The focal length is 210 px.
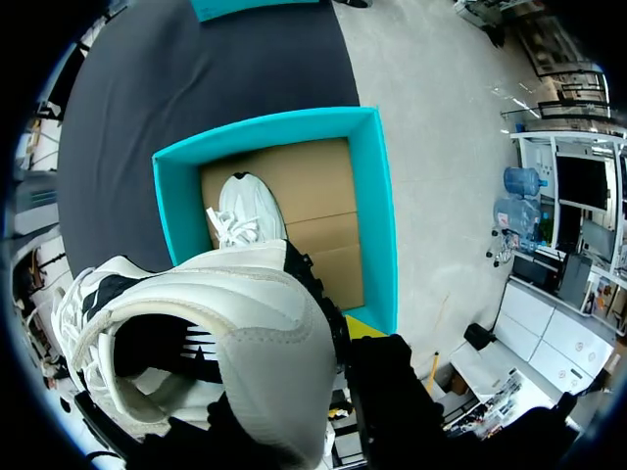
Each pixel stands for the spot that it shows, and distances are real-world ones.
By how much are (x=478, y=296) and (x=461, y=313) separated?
269 mm

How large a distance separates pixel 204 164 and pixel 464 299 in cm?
215.5

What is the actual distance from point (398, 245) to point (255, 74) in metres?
1.254

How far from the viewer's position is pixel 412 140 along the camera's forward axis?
3.818 feet

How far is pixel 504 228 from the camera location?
1424 mm

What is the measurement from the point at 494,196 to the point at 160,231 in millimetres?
2204

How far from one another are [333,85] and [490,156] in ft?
5.944

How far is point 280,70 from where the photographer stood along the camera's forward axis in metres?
0.291

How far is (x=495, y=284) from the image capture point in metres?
1.720

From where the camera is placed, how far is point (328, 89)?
32.0 centimetres

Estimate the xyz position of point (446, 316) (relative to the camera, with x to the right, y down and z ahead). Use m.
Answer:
(1.108, 0.717, 1.626)

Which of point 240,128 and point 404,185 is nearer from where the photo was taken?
point 240,128

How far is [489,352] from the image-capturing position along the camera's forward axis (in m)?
1.634

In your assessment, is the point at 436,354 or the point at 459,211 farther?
the point at 436,354

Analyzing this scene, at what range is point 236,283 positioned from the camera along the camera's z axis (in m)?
0.078

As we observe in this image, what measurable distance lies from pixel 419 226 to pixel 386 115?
0.780 m

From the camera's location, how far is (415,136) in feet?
3.808

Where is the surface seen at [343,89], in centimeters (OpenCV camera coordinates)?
(2.9, -29.7, 32.5)

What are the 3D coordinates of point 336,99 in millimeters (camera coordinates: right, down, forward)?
(15, -272, 329)

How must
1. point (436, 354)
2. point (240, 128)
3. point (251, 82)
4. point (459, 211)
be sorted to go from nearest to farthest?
1. point (240, 128)
2. point (251, 82)
3. point (459, 211)
4. point (436, 354)

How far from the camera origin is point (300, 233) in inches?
14.78

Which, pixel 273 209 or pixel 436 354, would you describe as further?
pixel 436 354

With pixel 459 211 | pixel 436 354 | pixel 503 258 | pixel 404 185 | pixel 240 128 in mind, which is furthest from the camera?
pixel 436 354
